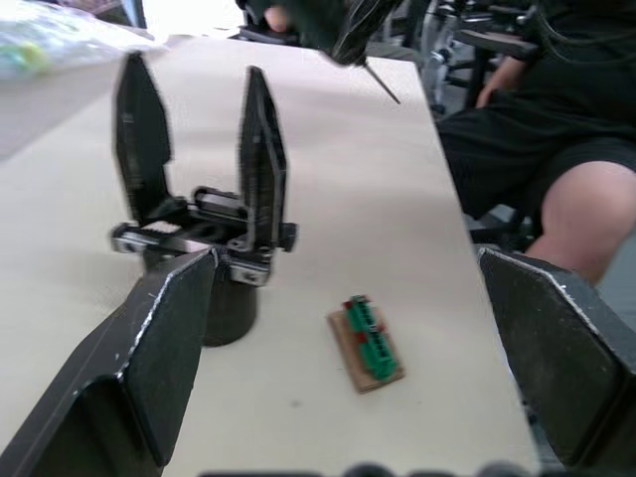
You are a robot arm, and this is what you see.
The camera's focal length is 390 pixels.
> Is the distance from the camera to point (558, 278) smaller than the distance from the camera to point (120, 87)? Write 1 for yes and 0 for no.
1
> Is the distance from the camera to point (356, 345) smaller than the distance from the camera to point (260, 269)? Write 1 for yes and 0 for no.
0
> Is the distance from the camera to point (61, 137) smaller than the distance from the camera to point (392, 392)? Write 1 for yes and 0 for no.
0
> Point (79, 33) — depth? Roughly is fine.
About 22 inches from the camera.
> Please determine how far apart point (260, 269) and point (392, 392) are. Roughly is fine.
4 inches
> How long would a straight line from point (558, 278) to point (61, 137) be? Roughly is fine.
roughly 17 inches
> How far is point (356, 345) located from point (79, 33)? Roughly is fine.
24 inches
